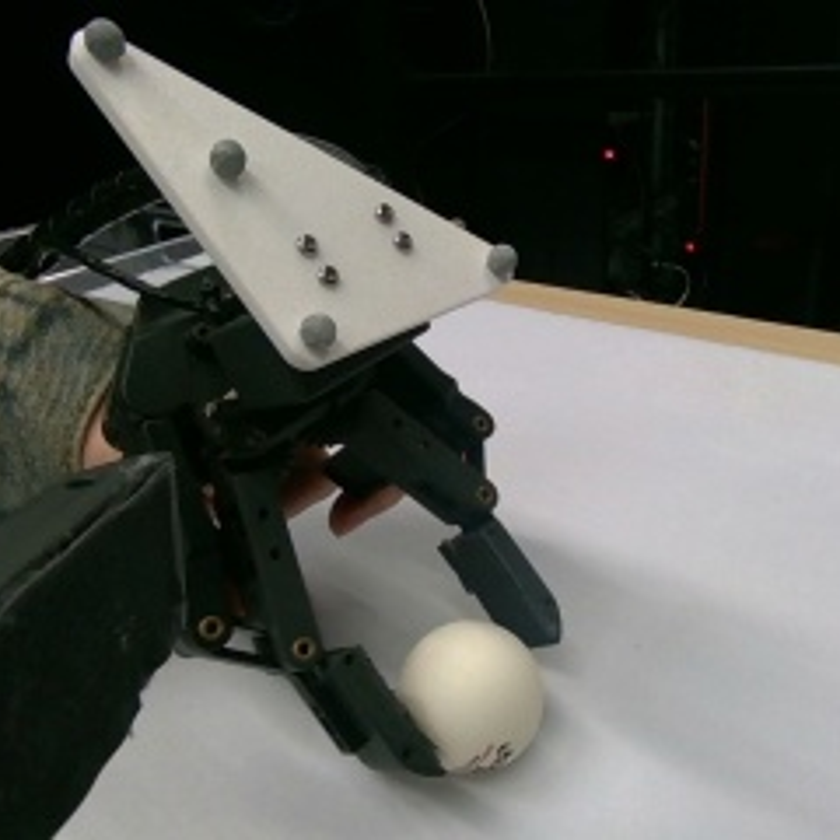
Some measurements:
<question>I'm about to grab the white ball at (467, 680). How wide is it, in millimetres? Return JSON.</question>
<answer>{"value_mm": 34}</answer>
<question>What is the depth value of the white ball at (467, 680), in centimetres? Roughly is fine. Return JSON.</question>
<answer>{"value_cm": 20}</answer>
